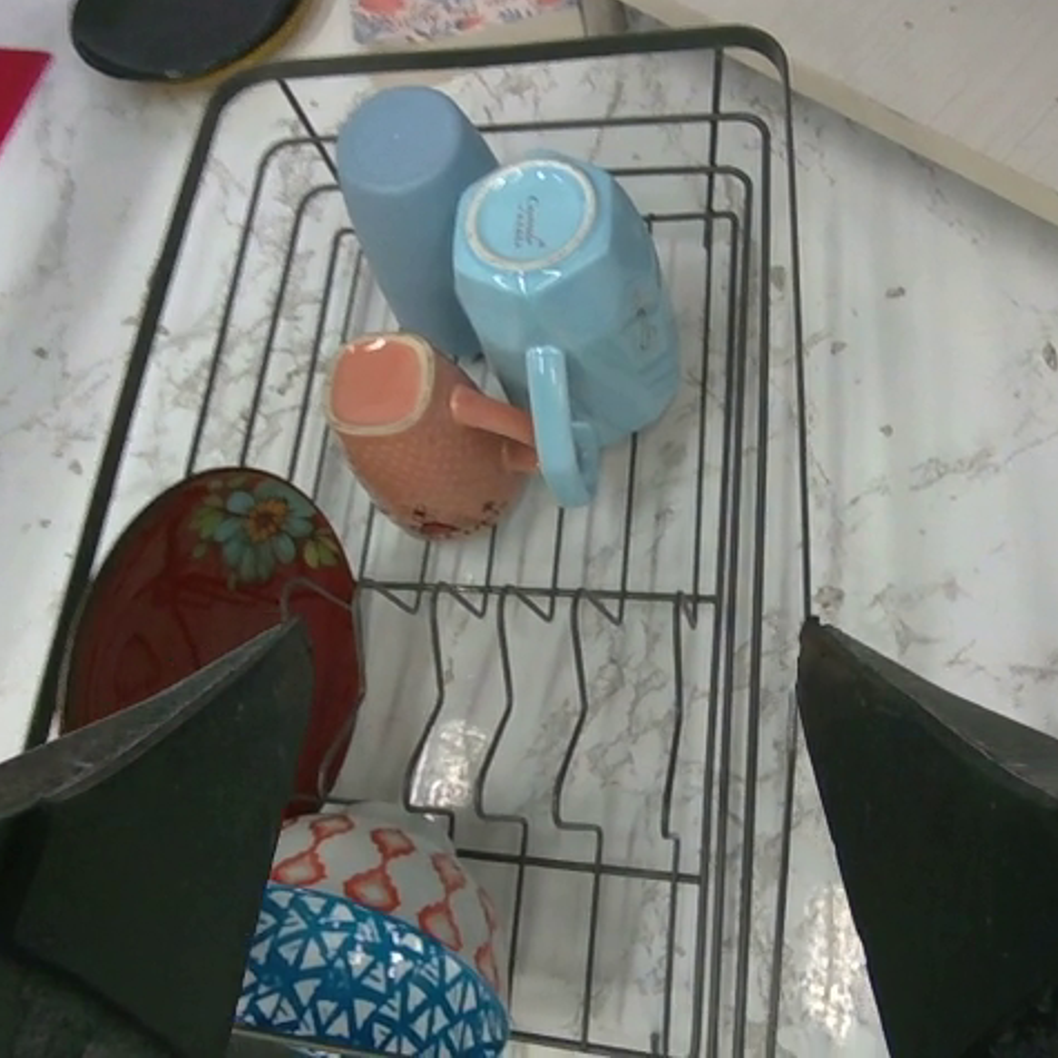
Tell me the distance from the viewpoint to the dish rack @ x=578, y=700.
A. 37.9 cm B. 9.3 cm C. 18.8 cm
A
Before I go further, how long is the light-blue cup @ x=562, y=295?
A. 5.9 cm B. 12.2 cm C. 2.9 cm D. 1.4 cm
B
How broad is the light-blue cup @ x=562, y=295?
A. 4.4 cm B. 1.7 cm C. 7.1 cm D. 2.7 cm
C
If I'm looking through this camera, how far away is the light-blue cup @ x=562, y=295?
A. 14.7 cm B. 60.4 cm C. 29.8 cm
C
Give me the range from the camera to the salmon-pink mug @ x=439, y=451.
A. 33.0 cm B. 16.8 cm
A
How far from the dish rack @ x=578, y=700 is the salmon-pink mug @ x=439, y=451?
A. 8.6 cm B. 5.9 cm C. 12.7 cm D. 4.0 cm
C
